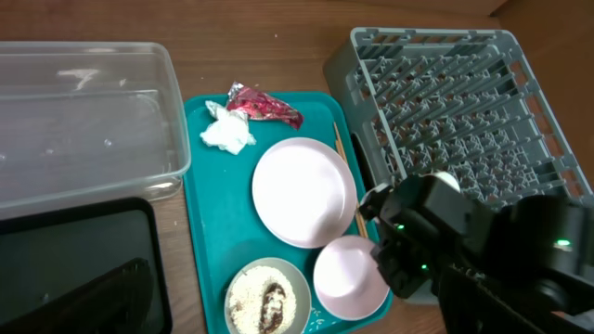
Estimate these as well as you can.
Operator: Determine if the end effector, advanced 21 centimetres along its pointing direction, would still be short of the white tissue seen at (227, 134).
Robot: yes
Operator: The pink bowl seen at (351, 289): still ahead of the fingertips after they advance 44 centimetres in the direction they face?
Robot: no
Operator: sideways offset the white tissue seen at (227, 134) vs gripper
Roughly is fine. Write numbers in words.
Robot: left by eleven centimetres
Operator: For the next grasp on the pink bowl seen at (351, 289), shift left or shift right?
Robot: right
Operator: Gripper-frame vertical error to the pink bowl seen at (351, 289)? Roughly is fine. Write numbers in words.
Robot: down by thirty-one centimetres
